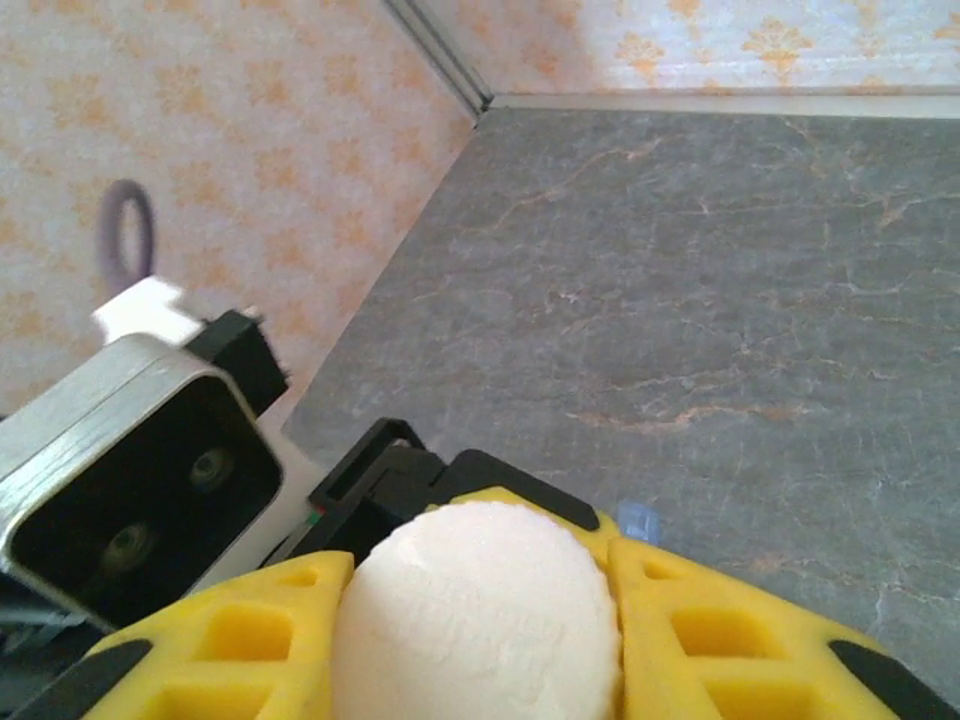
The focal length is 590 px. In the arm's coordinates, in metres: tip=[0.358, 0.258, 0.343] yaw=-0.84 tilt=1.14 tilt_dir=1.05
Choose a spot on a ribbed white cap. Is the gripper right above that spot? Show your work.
Ribbed white cap: pixel (477, 615)
Going straight down, the gripper lands at: (488, 575)
Offset right in the picture ≈ 0.007 m
Offset up in the picture ≈ -0.009 m
Picture right, in the arm's axes = (cos(yaw), sin(yaw)) = (cos(-0.84), sin(-0.84)) = (0.667, -0.745)
Picture up, in the arm's axes = (-sin(yaw), cos(yaw)) = (0.745, 0.667)
Move = offset right × picture right + offset up × picture up = 0.007 × (0.667, -0.745) + (-0.009) × (0.745, 0.667) = (-0.002, -0.011) m
Goal = tip + move = (0.358, 0.258) + (-0.002, -0.011) = (0.356, 0.247) m
Length of the move = √((-0.002)² + (-0.011)²) = 0.011 m
Lined up (within 0.02 m)? 0.011 < 0.02, so yes
